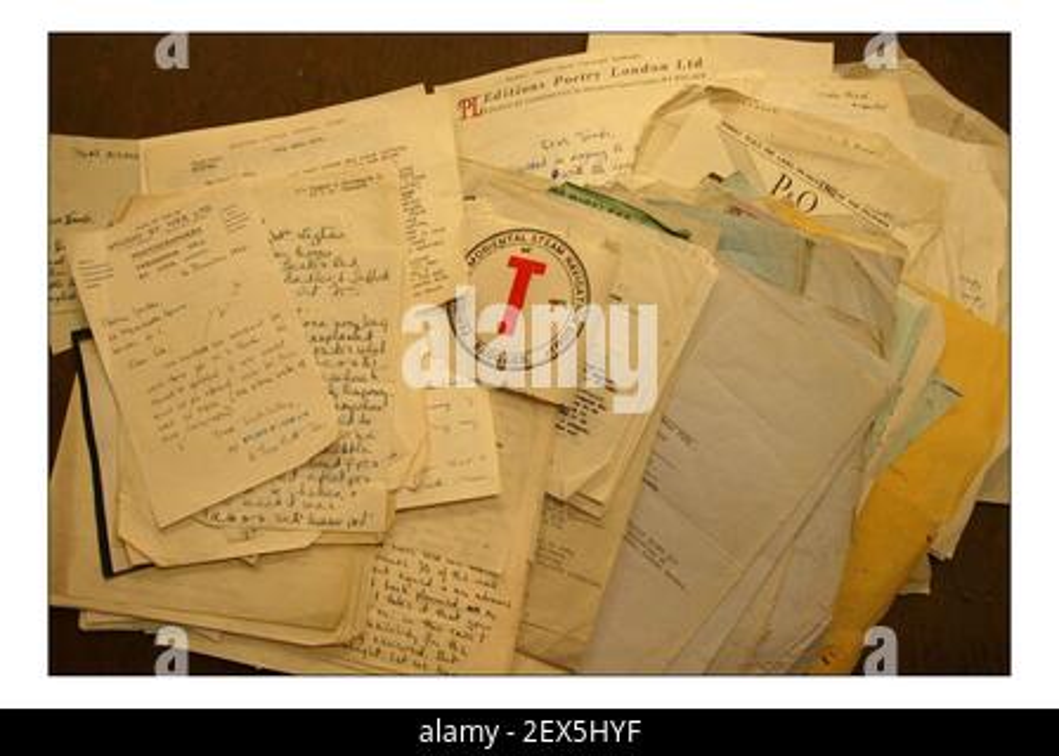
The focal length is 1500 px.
Q: distance between the white sheet of paper near (202, 350) and the yellow envelope near (923, 485), in centimeters?
52.6cm

Please tell me the depth of the spot at pixel (412, 154) as seen from the camera. Give it in centimeters.
110.2cm

Find the distance between the white sheet of paper near (202, 350) and the camera. Give it in centimeters.
106.2cm

Work out how far the handwritten note near (343, 346) is from the spot at pixel (412, 154). Give it in centimeters.
15.3cm

Quick one: depth of the handwritten note near (343, 346), in centimeters?
106.5cm

Estimate depth: the yellow envelope. Give it in centimeters.
109.0cm

Say the depth of the spot at pixel (320, 62). Give it in centimeters.
113.0cm

